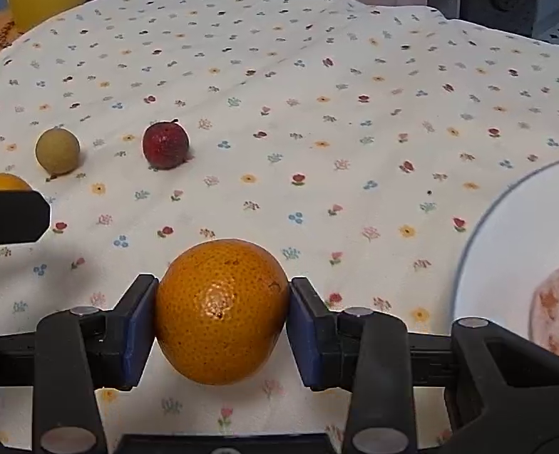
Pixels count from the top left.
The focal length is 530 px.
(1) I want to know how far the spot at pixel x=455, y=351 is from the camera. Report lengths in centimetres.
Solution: 9.1cm
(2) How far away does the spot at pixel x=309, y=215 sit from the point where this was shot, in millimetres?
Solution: 253mm
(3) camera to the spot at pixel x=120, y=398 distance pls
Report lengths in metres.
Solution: 0.186m
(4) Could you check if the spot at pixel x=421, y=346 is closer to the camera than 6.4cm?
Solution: No
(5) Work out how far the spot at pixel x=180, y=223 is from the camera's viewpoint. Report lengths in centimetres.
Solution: 25.2cm
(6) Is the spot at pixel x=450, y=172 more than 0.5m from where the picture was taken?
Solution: No
